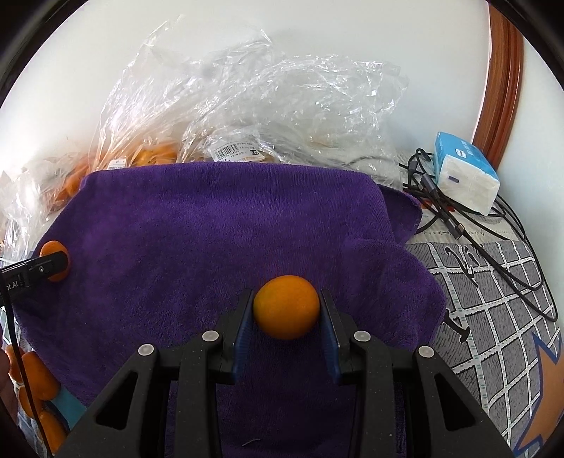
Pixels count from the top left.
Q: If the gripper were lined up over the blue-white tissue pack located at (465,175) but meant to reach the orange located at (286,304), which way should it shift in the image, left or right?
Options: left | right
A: left
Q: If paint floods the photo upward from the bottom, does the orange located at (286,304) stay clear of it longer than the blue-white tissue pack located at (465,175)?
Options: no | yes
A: no
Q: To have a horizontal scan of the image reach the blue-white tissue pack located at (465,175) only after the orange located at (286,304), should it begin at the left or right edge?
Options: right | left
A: left
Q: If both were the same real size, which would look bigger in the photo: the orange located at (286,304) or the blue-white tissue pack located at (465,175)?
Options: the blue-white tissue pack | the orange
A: the orange
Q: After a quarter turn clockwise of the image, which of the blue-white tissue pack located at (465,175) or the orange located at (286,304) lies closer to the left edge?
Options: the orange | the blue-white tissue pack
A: the orange
